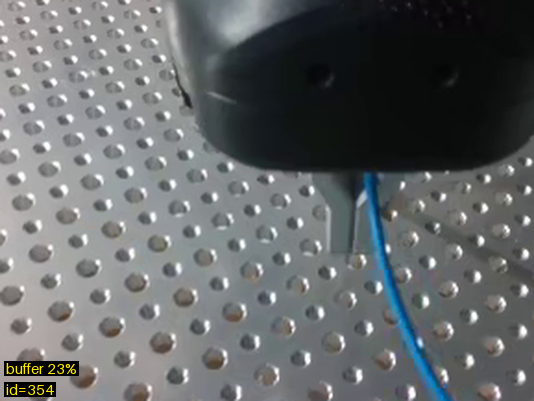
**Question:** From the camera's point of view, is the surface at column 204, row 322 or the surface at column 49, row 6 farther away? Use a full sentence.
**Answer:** Comparing how far the surface at column 49, row 6 and the surface at column 204, row 322 are from the camera, the farther is the surface at column 49, row 6.

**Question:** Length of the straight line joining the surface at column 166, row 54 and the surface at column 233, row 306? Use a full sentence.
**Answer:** The Euclidean distance from the surface at column 166, row 54 to the surface at column 233, row 306 measures 6.2 in.

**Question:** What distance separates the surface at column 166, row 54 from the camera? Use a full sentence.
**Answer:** Seen from the camera, the surface at column 166, row 54 lies at a depth of 12.3 in.

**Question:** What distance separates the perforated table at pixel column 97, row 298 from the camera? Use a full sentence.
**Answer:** The estimated depth of the perforated table at pixel column 97, row 298 from the camera is 8.7 in.

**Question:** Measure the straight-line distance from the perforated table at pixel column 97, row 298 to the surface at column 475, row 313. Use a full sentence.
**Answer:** The real-world distance between the perforated table at pixel column 97, row 298 and the surface at column 475, row 313 is approximately 5.9 in.

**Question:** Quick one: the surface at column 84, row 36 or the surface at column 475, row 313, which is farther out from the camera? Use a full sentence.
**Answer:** In terms of distance to the camera, between the surface at column 475, row 313 and the surface at column 84, row 36 the larger belongs to the surface at column 84, row 36.

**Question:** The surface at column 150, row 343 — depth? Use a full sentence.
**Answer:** The surface at column 150, row 343 has a depth from the camera of 8.2 in.

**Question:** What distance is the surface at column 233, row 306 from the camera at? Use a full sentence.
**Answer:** The distance from the camera to the surface at column 233, row 306 is 8.7 in.

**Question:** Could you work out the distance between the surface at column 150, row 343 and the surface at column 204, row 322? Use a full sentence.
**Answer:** A string stretched from the surface at column 150, row 343 to the surface at column 204, row 322 would measure 0.8 in.

